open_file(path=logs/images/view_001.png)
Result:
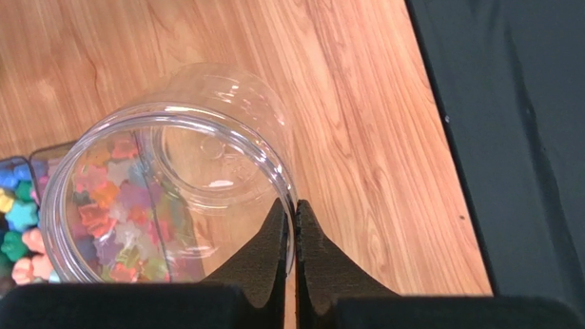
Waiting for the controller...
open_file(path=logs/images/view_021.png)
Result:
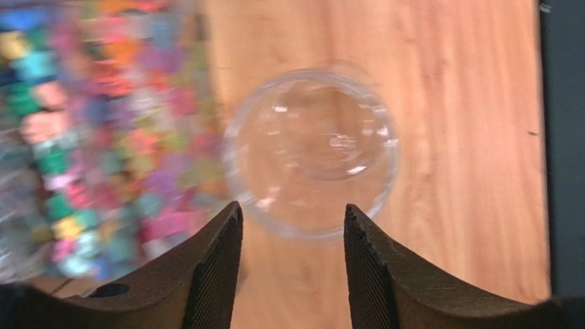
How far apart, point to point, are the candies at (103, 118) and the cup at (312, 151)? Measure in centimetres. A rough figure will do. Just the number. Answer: 16
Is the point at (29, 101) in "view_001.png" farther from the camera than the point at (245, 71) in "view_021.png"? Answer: yep
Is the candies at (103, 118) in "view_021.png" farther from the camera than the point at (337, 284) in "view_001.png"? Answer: yep
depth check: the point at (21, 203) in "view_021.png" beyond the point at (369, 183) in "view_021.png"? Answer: yep
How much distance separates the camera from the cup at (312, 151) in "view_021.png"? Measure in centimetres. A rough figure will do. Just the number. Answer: 30
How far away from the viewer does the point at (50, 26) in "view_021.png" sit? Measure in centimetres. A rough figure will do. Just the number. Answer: 29
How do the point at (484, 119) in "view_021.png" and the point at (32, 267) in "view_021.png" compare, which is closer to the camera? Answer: point at (484, 119) in "view_021.png"
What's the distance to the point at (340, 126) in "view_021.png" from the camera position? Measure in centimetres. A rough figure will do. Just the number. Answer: 29
